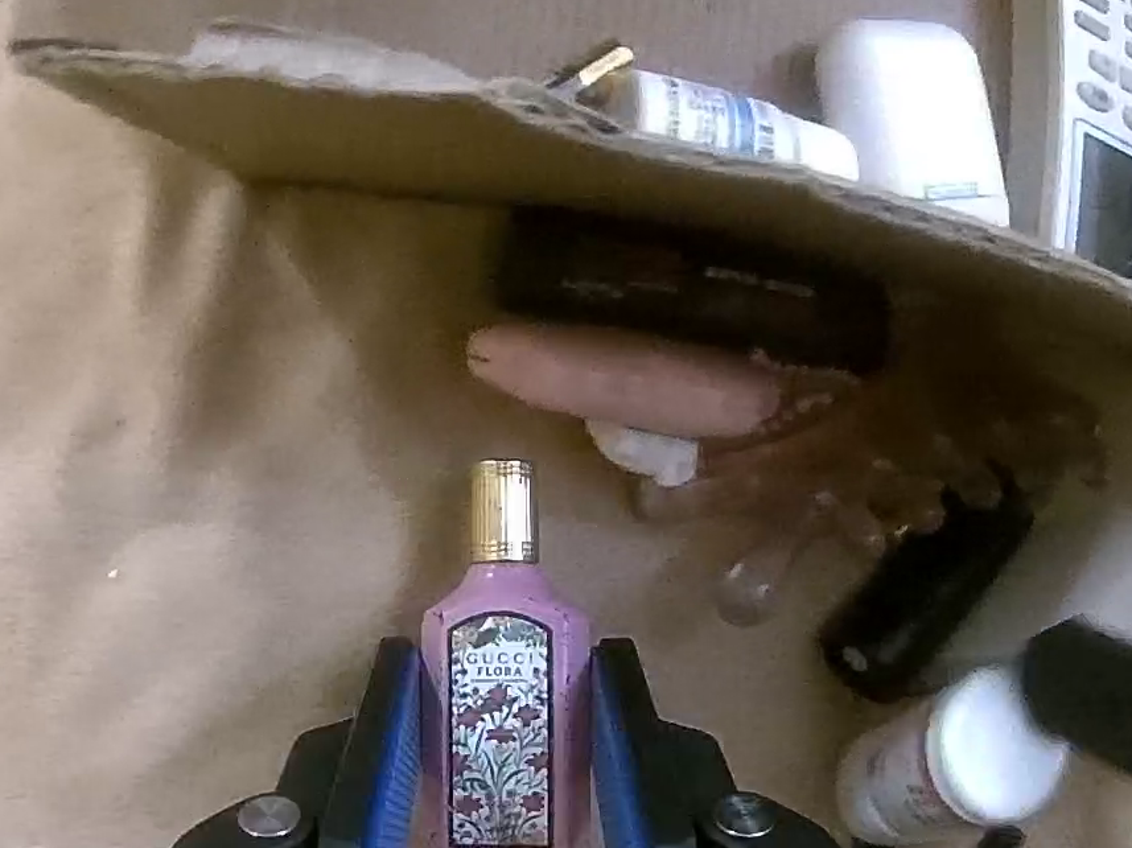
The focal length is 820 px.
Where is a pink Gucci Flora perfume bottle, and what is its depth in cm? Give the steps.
Pixel: (503, 719)
Endpoints: (424, 663), (588, 663)
Span in pixels = 588 - 424 = 164 px
Real span ≈ 2.3 cm
Depth = focal length × real span / span in pixels = 820 × 2.3 / 164 = 11.5 cm
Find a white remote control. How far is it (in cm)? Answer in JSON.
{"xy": [1095, 78], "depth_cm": 14.9}
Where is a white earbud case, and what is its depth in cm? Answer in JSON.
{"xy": [910, 105], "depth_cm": 14.0}
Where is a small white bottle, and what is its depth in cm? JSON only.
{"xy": [725, 118], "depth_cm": 12.8}
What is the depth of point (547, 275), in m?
0.12
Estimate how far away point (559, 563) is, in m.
0.14
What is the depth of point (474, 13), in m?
0.15
